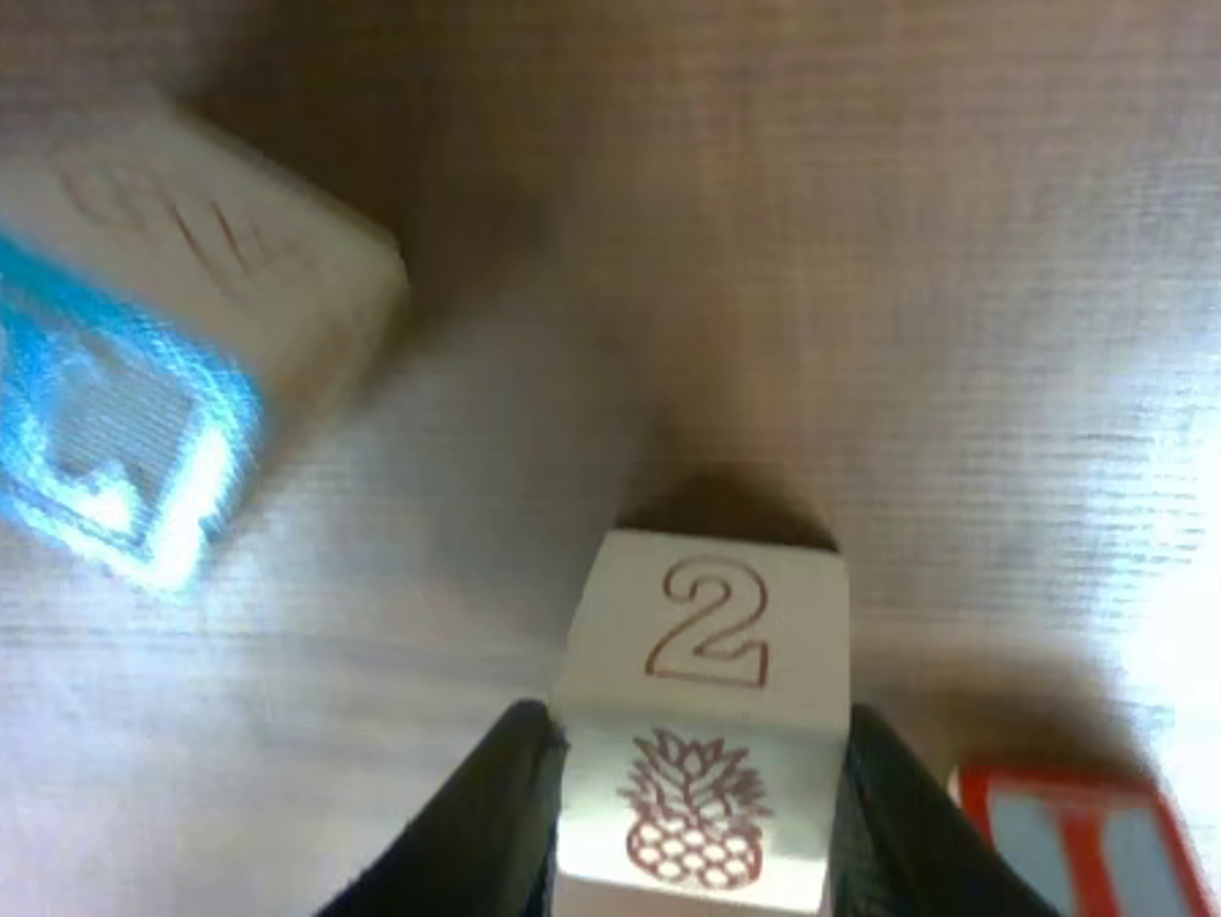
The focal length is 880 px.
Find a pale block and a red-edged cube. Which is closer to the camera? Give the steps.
Pale block: at (145, 297), depth ≈ 7.1 cm
Red-edged cube: at (1081, 831), depth ≈ 11.9 cm
Depths: 7.1 < 11.9
Closer: pale block
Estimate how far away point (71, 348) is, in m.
0.071
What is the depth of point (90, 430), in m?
0.075
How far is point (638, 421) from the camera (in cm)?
10.6
